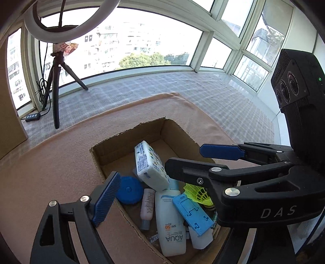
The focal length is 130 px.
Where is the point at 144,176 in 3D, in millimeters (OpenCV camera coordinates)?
(-26, 53, 165)

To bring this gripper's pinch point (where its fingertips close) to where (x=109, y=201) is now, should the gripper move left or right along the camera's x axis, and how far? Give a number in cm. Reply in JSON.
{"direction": "left", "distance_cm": 4.0}

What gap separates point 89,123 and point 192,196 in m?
0.279

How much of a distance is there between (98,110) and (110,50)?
0.869 ft

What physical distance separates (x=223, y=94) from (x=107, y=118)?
0.619m

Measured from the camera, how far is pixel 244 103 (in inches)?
26.28

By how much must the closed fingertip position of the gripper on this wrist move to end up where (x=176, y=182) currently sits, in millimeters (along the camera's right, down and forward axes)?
(23, 42, 77)

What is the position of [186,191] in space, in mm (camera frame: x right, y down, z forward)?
(37, 85, 186)

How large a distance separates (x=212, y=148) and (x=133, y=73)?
1.579 ft

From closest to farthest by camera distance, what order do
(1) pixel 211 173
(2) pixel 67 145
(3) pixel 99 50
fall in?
(1) pixel 211 173 → (2) pixel 67 145 → (3) pixel 99 50

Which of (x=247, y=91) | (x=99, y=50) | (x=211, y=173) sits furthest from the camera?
(x=247, y=91)

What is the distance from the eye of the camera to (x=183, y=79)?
0.596m

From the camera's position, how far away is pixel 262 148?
0.352 ft

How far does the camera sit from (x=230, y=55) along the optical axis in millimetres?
998

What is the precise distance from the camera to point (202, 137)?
13.39 inches

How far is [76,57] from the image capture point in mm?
285

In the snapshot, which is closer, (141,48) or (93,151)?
(93,151)

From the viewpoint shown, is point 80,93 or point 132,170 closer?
point 132,170

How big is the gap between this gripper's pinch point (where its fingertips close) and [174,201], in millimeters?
76

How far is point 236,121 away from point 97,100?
540 mm

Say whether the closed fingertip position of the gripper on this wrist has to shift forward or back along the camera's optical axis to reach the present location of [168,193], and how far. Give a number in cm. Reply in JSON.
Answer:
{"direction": "forward", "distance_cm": 5.5}

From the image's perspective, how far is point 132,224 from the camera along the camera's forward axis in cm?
12.7

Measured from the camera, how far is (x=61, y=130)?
23.6 cm

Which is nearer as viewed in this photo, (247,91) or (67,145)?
(67,145)

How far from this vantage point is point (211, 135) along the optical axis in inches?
13.83

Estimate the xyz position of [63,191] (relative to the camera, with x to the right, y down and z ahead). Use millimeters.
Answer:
(-185, 99, 159)

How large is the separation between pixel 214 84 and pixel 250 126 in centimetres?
36.8
